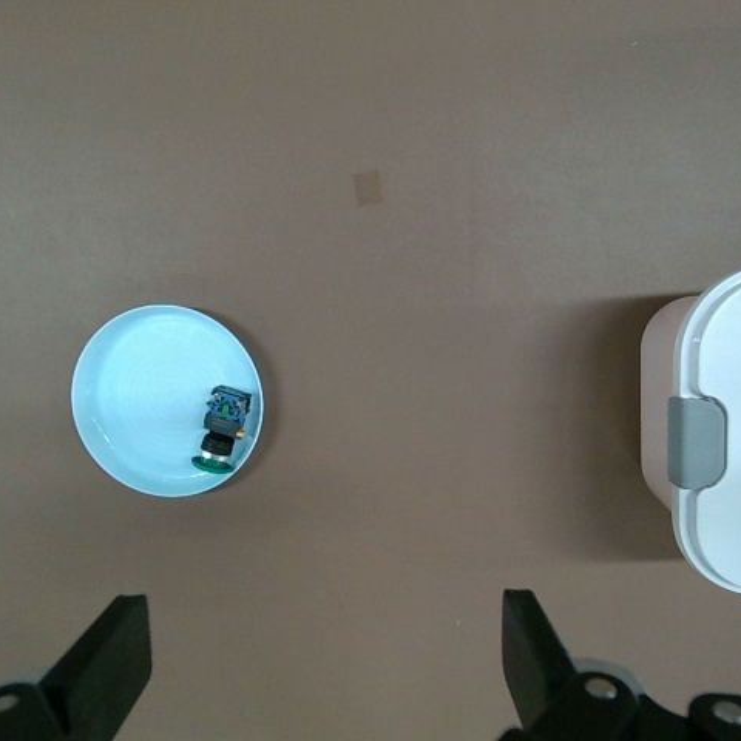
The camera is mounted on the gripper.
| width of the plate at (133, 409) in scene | 18.4 centimetres |
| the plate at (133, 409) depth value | 58.2 centimetres |
